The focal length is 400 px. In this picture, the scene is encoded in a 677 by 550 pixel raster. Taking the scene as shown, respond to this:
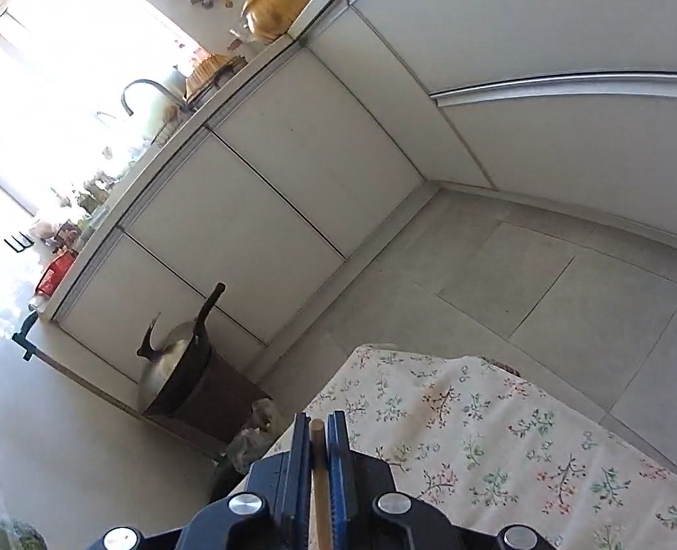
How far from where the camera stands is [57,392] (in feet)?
2.85

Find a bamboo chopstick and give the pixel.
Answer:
(317, 471)

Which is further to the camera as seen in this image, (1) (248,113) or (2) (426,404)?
(1) (248,113)

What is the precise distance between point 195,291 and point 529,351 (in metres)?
0.98

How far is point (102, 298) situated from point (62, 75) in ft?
3.99

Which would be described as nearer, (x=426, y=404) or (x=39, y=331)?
(x=426, y=404)

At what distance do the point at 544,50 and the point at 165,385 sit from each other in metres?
1.10

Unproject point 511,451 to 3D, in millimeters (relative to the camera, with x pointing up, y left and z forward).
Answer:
(-183, -188, 373)

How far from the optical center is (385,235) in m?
1.42

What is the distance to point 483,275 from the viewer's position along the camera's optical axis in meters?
1.00

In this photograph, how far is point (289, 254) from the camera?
1314 millimetres

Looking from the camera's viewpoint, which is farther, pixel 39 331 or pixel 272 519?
pixel 39 331

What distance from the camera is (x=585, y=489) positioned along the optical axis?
0.930ft

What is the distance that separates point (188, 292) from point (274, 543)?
125.0cm

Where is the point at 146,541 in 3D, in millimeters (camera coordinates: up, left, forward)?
(-52, 38, 60)

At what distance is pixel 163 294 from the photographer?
1.20 m

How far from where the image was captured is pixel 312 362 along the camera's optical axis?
1276mm

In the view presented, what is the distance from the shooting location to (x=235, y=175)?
118.3cm
